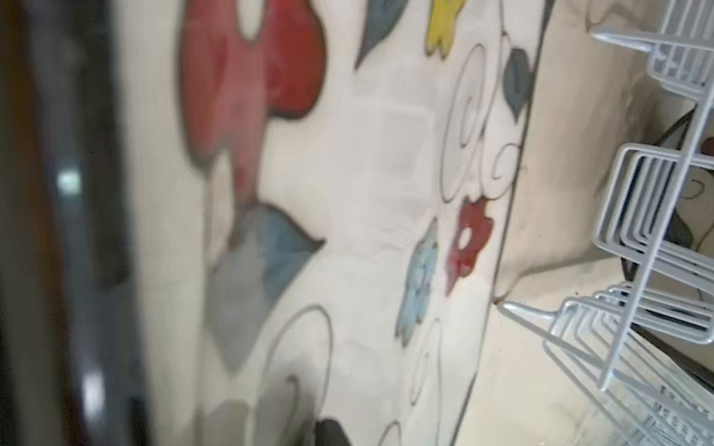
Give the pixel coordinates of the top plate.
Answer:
(261,32)

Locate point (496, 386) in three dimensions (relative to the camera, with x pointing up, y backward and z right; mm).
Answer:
(-98, -382, 87)

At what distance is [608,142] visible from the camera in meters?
0.380

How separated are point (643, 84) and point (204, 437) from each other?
37.6 cm

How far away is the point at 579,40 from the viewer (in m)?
0.294

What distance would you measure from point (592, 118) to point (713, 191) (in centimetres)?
10.6

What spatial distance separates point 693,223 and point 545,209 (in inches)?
4.83

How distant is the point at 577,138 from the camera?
337mm

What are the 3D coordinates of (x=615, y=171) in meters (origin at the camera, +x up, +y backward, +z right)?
(0.034, -0.374, 0.162)

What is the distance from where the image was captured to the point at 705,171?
0.393 m

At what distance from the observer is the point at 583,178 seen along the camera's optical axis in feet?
1.202

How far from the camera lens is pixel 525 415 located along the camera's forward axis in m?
0.451

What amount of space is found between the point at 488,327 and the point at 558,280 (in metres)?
0.089

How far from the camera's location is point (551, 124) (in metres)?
0.303

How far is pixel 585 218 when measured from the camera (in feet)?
1.301
